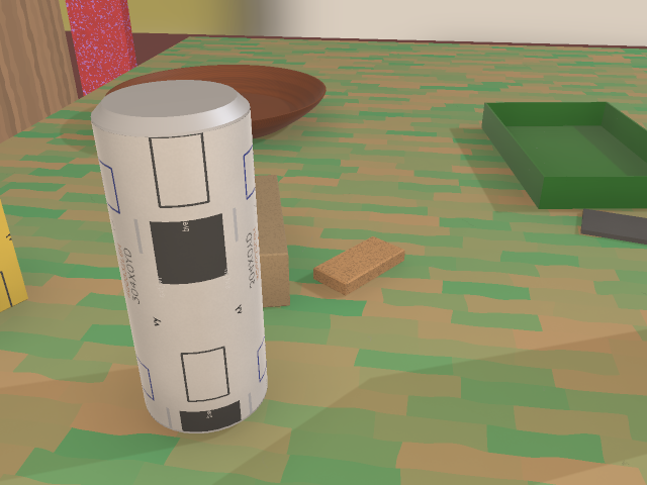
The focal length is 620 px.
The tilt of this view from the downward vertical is 61°.
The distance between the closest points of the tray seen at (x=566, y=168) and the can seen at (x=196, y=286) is 9.8 in.
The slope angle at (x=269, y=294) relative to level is 90°.
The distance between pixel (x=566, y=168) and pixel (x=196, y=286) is 14.9 in.
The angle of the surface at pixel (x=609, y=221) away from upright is 90°.
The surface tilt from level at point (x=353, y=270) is 0°.
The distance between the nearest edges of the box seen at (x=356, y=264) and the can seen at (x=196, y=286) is 2.9 in.
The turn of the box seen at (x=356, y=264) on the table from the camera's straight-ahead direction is 44°.
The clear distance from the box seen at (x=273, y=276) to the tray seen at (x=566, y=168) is 7.2 in.
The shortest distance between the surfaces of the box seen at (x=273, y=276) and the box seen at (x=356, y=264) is 0.6 in.
